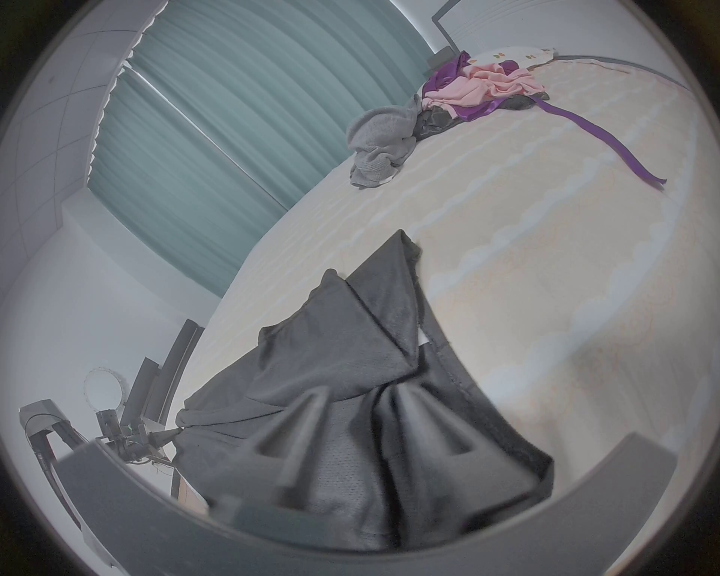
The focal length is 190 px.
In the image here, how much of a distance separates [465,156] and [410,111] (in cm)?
26.3

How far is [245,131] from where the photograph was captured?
1.11 meters

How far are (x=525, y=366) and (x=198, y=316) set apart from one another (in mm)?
2834

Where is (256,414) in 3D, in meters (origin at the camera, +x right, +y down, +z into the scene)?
(-0.080, 0.098, 0.124)

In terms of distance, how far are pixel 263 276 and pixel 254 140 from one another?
1414 millimetres

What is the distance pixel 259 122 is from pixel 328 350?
1.77 m

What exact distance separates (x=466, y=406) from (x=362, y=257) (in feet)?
0.57

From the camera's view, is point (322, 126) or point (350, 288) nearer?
point (350, 288)

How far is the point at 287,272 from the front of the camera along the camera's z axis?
1.248ft

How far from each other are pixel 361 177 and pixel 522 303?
0.35 metres

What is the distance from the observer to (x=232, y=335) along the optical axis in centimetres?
41.1

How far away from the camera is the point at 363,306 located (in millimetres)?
149

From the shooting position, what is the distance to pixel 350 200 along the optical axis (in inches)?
15.33

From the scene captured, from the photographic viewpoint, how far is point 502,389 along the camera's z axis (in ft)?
0.23

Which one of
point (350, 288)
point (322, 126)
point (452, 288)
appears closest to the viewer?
point (452, 288)

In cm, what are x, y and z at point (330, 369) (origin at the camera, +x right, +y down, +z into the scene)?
(-1.8, 5.0, 11.5)

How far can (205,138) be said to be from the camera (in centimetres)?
107.8

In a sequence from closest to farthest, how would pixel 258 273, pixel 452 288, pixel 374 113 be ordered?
pixel 452 288
pixel 374 113
pixel 258 273

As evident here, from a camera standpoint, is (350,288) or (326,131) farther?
(326,131)

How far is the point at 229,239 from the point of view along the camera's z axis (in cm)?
179.1

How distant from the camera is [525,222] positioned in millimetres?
107

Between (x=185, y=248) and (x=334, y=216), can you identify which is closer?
(x=334, y=216)

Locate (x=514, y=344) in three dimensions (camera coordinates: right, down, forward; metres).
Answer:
(0.076, 0.028, 0.078)
